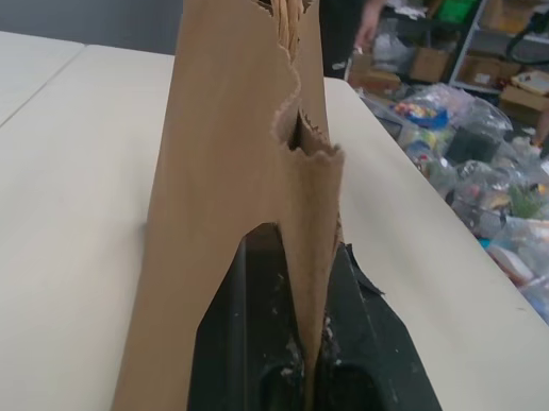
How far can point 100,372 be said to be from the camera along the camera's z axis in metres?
0.208

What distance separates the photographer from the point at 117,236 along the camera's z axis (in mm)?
290

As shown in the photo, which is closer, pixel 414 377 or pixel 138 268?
pixel 414 377

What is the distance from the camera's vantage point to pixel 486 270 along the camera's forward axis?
13.45 inches

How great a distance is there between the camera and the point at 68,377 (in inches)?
7.97

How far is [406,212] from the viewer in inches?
15.41

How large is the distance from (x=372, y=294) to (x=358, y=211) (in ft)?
1.035

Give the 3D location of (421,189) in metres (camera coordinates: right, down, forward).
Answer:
(0.145, -0.016, 0.432)

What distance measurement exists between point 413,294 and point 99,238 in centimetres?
21.9

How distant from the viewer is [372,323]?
65 millimetres

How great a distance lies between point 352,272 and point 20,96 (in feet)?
1.632

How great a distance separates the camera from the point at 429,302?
29.9 centimetres

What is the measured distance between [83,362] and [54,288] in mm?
57

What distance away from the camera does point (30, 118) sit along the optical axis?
0.411 m

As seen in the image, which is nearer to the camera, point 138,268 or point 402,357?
point 402,357

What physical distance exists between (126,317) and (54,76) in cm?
40.1

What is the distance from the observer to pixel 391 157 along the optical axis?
48.9 cm

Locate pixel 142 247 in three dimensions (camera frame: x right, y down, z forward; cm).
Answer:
(-9.0, 2.9, 28.5)

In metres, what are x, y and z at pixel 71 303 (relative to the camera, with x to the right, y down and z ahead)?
(-0.116, 0.056, 0.239)

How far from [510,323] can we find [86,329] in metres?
0.271

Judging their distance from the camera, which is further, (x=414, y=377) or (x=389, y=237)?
(x=389, y=237)
